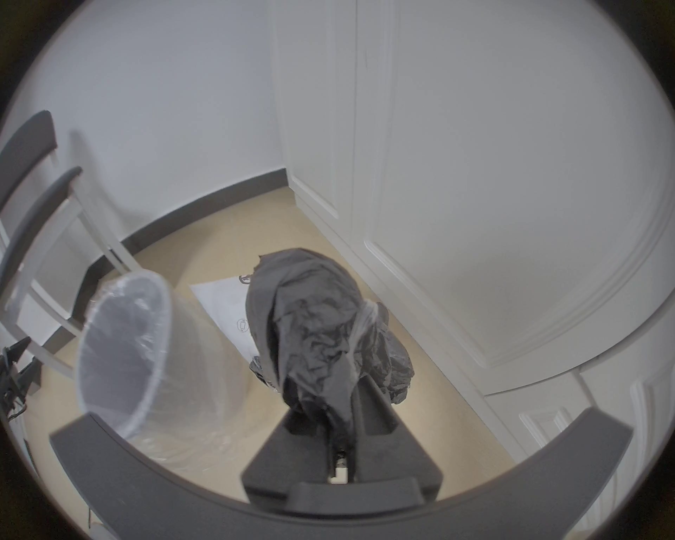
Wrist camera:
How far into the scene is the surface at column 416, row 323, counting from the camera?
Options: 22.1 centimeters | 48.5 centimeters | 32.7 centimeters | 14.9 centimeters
32.7 centimeters

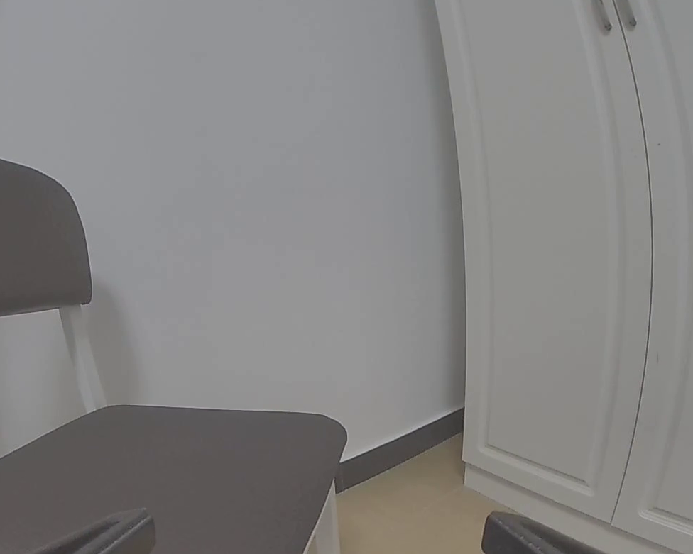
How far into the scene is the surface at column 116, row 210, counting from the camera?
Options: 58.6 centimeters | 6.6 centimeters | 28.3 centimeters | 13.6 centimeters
58.6 centimeters

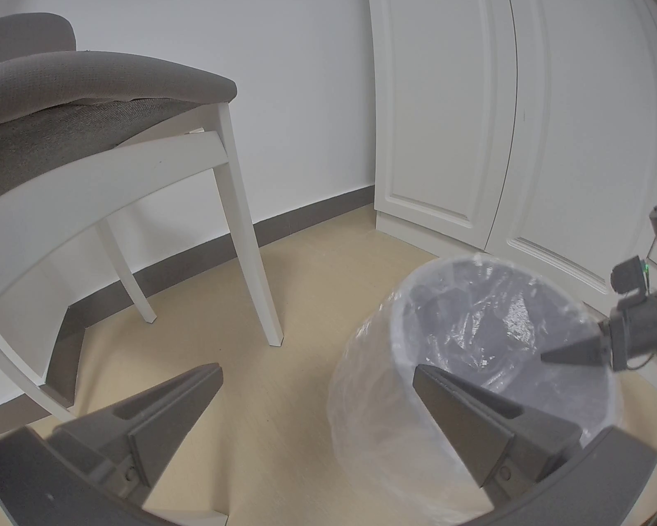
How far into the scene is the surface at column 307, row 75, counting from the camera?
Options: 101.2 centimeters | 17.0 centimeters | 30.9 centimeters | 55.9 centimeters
55.9 centimeters

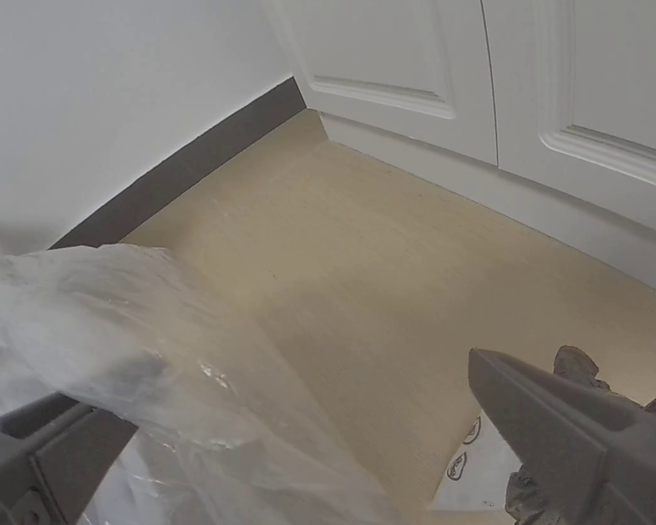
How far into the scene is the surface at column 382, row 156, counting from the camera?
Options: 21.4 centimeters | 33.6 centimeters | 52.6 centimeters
52.6 centimeters

